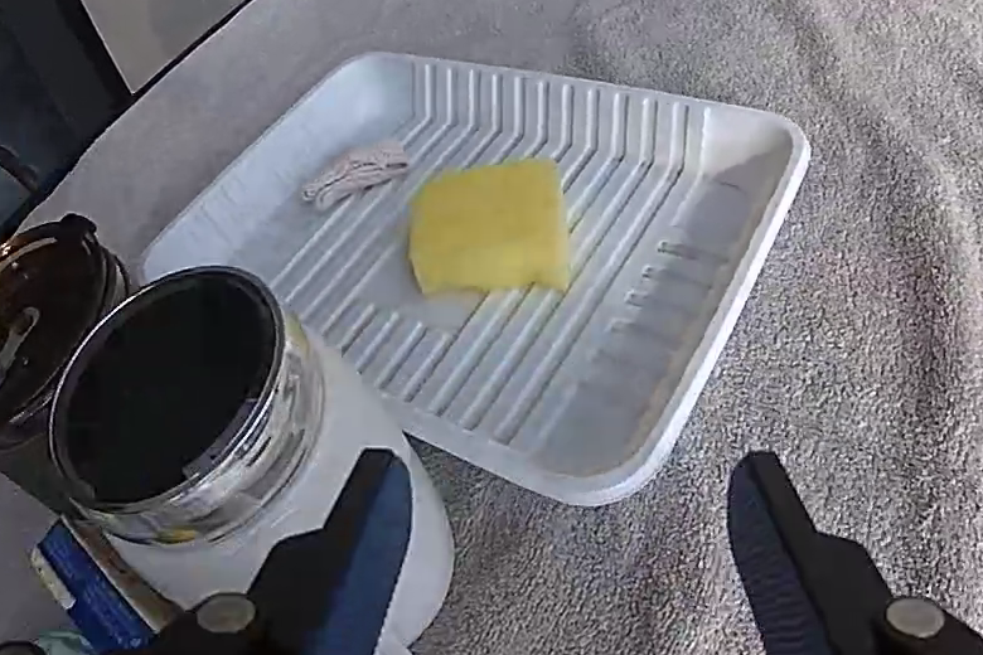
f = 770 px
Operator: Locate the yellow sponge and estimate the distance from the camera (mm). (Use "n/a" if it's out of view.)
Robot: [492, 231], 317mm
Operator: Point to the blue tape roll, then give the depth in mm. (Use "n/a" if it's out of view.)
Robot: n/a
Operator: Where in the image can you see the white ribbed tray? (Use "n/a" if it's out of view.)
Robot: [565, 368]
